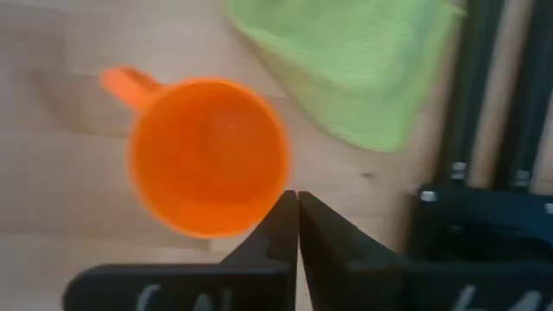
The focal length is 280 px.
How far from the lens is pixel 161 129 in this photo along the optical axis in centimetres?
16.1

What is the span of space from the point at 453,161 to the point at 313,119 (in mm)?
120

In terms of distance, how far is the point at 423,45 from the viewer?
0.222 metres

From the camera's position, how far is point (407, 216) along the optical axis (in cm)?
25.3

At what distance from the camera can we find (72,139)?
0.232 metres

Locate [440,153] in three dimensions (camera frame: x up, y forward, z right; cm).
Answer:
(0.2, 24.0, 14.1)

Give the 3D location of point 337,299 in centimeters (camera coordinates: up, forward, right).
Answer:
(-3.6, 7.1, 1.5)

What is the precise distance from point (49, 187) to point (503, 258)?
35.4 centimetres

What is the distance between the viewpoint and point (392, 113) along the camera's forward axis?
9.07 inches

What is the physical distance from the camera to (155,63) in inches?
8.80

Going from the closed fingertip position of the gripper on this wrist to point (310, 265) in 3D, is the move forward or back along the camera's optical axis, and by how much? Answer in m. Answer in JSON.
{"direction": "back", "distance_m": 0.019}

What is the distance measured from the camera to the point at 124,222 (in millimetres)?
241

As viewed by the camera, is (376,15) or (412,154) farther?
(412,154)

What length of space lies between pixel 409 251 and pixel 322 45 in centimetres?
18.7

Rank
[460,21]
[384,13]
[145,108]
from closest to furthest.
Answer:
1. [145,108]
2. [384,13]
3. [460,21]

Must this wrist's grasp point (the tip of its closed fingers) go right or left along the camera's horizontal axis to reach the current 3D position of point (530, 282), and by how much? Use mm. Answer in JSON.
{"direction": "right", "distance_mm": 22}

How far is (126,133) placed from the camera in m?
0.232

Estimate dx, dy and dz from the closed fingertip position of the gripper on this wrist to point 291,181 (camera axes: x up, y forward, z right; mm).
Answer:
(-4, 135, 3)

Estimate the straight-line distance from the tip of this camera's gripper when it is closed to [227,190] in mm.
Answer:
101

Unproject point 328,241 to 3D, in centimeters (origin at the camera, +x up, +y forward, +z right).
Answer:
(-2.3, 7.4, 1.4)

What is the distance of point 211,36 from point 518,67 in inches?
9.98

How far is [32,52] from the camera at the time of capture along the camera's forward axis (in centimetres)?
22.2

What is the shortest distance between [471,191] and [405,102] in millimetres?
90

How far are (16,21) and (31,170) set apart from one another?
4.69 inches

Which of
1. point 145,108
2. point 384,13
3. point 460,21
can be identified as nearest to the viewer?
point 145,108

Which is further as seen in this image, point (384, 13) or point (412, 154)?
point (412, 154)
